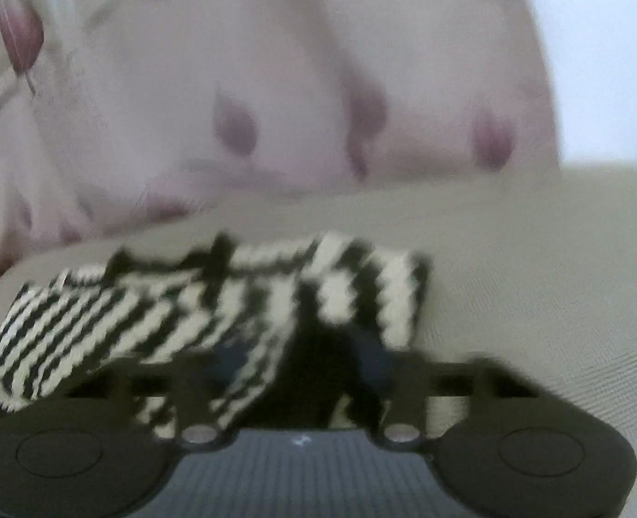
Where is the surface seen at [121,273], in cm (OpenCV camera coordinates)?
(-20.7, 1.5, 31.9)

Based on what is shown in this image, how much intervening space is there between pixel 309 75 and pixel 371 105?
73 mm

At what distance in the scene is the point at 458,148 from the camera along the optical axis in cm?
33.1

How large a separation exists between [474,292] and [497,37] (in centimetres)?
26.4

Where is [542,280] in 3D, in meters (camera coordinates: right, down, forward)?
(0.142, 0.014, 0.185)

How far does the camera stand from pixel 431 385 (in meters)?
0.073

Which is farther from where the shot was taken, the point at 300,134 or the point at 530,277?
the point at 300,134

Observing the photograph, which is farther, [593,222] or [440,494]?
[593,222]

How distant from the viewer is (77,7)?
0.840 ft

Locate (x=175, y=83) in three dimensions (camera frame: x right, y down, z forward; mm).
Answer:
(-163, -201, 333)

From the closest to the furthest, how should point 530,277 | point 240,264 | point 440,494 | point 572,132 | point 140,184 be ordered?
point 440,494 → point 530,277 → point 240,264 → point 572,132 → point 140,184

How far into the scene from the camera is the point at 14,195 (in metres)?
0.453

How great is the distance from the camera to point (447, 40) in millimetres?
266

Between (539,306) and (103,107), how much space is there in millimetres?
482

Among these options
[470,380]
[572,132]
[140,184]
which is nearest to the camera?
[470,380]

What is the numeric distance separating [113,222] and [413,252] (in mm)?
421

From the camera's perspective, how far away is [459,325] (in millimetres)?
176

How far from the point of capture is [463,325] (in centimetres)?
17.5

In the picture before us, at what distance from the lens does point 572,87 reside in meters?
0.277

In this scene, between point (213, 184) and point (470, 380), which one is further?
point (213, 184)

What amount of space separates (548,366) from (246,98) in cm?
36.2

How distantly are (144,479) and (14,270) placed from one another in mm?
770

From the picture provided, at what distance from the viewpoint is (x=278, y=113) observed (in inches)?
13.73
